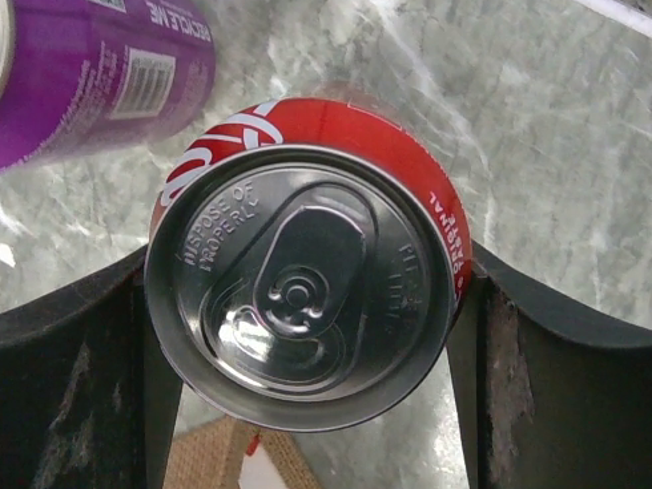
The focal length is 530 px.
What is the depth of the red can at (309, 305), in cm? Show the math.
Real size ≈ 6.2 cm
Edges: (309, 98), (309, 429)
Apparent size = 429 - 98 = 331 px
Distance = focal length · real size / apparent size = 530 · 6.2 / 331 = 9.9 cm
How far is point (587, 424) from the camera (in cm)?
6.0
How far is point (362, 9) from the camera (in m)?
0.201
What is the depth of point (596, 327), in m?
0.076
